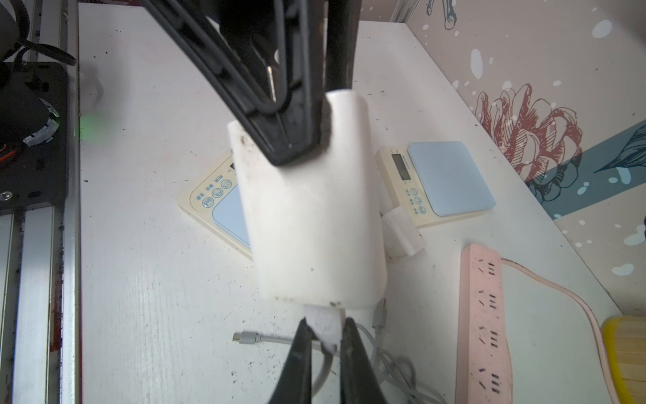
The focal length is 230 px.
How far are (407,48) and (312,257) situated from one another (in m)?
0.675

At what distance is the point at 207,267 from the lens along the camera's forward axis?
254mm

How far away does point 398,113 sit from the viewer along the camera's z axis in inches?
18.02

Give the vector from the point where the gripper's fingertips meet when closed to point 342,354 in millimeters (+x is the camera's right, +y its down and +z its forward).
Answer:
(5, -2, -19)

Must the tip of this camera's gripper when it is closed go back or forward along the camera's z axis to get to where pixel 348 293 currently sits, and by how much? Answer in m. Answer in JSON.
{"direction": "back", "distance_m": 0.028}

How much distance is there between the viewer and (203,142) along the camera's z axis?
318mm

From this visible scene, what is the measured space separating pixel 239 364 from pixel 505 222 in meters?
0.462

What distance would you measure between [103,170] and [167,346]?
0.674ft

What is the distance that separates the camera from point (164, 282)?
23.8 cm

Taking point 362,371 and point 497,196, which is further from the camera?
point 497,196

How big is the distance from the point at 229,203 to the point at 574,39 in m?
0.639

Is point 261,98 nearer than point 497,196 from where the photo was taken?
Yes

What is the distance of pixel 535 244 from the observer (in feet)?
1.317

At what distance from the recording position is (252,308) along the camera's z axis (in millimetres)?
248

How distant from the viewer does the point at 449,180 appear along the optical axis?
14.49 inches

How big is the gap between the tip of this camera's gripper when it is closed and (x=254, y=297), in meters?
0.184

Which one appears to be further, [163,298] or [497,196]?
[497,196]

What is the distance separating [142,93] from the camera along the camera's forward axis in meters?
0.327

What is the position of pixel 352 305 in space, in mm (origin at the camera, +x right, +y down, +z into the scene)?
(8, 29, 67)

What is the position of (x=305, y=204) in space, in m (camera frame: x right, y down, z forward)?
(-0.005, 0.001, 0.067)

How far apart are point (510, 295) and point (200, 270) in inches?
17.06

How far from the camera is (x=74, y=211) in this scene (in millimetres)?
244

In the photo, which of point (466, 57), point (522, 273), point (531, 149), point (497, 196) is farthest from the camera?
point (466, 57)

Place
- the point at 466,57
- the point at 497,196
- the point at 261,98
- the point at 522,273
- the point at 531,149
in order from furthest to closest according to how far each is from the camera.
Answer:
the point at 466,57 → the point at 531,149 → the point at 497,196 → the point at 522,273 → the point at 261,98

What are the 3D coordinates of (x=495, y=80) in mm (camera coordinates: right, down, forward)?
(395, -255, 522)

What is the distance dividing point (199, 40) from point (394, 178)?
32.7cm

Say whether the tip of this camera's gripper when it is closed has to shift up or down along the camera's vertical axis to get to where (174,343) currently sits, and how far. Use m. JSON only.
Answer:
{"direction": "down", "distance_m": 0.079}
